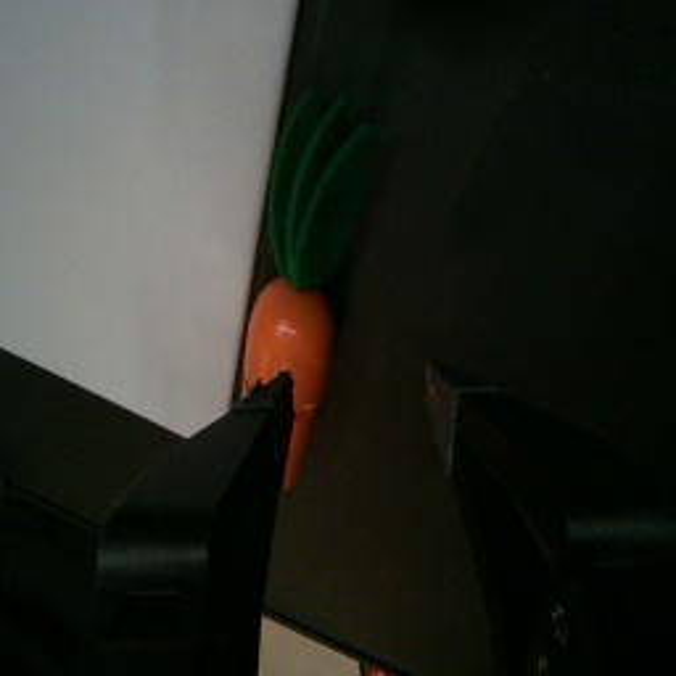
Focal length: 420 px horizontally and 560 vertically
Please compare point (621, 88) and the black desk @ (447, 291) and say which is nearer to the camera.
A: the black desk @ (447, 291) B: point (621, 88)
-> B
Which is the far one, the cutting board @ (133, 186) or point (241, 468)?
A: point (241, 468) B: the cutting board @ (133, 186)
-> B
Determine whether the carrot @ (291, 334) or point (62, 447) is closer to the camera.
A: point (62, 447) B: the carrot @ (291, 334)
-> B
